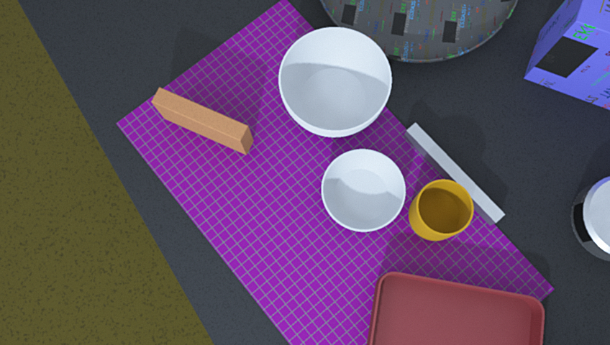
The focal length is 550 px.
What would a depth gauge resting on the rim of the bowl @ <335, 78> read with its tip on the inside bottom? ~53mm.
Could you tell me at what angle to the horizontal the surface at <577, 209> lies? ~90 deg.
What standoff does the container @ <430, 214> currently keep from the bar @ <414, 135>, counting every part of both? ~9mm.
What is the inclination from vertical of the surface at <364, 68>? ~32 deg.
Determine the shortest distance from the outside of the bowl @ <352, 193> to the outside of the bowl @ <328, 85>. ~16mm.
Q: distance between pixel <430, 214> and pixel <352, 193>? ~83mm.
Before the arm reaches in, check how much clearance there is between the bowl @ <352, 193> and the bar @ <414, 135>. ~39mm.
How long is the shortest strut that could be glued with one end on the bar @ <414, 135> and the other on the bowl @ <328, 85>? ~36mm.
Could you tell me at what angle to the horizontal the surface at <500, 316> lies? ~0 deg.
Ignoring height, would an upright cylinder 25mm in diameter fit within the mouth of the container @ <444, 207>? Yep.
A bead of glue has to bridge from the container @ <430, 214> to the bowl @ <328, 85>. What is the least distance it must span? ~83mm.
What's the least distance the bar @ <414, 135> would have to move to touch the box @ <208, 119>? ~163mm.
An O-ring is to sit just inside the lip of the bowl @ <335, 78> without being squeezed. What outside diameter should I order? ~110mm.
